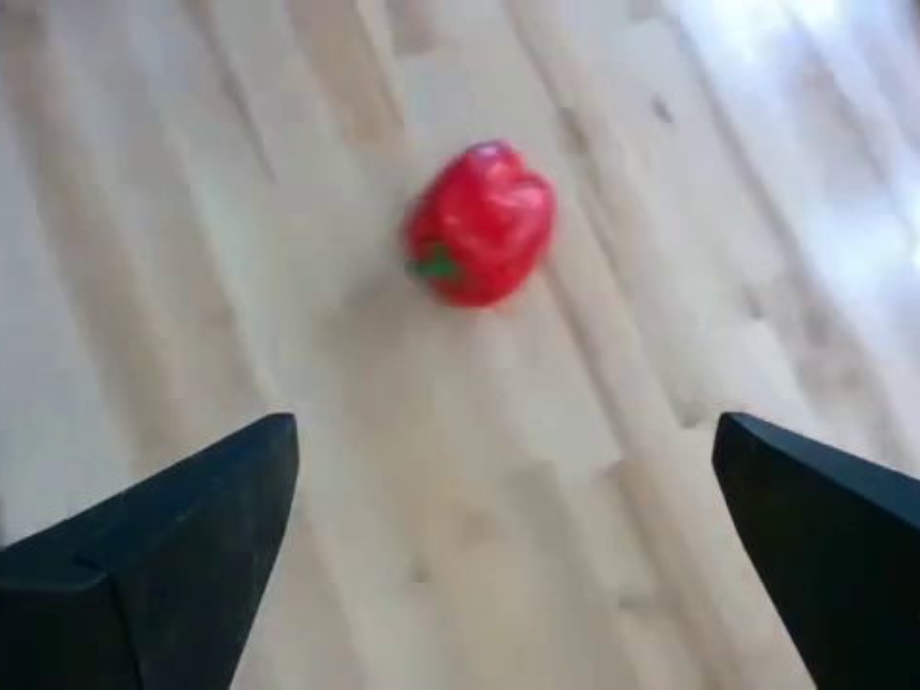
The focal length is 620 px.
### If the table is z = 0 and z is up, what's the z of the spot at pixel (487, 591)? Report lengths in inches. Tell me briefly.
Its height is 0.0 inches.

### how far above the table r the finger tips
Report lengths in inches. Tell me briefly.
I'd estimate 9.9 inches.

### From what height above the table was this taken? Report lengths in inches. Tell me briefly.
It's 14.1 inches up.

